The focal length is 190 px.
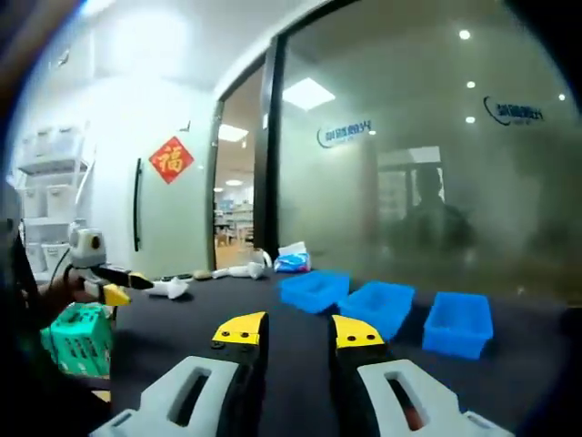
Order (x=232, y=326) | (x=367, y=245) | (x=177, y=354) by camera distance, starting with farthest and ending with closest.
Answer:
(x=367, y=245) > (x=177, y=354) > (x=232, y=326)

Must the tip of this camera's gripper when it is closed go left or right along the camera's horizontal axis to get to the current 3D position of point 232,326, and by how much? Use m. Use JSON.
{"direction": "left", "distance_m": 0.047}

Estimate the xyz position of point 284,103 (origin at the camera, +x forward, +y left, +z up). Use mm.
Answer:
(897, 86, 658)

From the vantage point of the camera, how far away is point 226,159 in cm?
154.6

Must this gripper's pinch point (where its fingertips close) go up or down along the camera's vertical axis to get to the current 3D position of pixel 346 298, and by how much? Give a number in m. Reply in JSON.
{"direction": "down", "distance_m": 0.090}

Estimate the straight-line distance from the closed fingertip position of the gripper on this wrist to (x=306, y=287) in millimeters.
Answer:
399

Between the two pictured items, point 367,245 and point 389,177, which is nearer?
point 389,177

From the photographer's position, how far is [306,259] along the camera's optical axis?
27.70 inches

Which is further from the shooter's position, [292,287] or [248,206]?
[248,206]

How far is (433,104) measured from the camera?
15.17 inches

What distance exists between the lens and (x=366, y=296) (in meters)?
0.402

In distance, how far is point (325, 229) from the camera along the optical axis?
73.8 cm

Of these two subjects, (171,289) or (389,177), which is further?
(389,177)

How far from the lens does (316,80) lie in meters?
0.717

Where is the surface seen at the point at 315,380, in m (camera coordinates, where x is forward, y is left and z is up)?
(0.191, -0.020, -0.203)

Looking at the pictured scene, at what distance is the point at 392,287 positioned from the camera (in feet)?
1.307

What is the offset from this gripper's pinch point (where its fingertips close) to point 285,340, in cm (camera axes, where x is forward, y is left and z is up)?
(15.9, 3.5, -14.4)

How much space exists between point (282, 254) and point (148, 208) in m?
1.362

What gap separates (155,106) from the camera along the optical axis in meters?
1.181

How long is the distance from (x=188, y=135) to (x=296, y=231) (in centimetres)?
147.4

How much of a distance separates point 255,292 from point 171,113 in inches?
72.51

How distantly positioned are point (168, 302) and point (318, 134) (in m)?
0.789

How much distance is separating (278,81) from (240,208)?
96.4cm

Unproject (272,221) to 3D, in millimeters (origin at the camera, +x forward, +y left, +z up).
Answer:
(971, 140, 14)

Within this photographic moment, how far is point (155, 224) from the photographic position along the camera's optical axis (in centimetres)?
133.0

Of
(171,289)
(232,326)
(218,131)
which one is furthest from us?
(218,131)

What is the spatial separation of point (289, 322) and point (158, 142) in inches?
71.43
